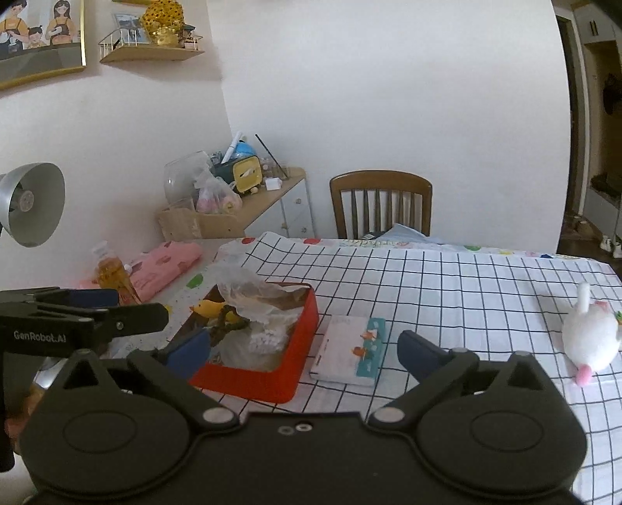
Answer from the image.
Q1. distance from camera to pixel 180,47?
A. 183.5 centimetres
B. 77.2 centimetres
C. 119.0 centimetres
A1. B. 77.2 centimetres

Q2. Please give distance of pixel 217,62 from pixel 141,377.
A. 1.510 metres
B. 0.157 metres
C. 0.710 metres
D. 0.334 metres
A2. A. 1.510 metres

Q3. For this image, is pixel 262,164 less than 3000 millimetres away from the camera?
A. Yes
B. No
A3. A. Yes

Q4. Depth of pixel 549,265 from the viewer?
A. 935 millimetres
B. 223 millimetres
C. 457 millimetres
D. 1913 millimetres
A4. C. 457 millimetres

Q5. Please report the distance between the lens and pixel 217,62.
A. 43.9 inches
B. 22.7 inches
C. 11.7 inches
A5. A. 43.9 inches

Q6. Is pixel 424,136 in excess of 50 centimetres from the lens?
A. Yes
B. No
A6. A. Yes

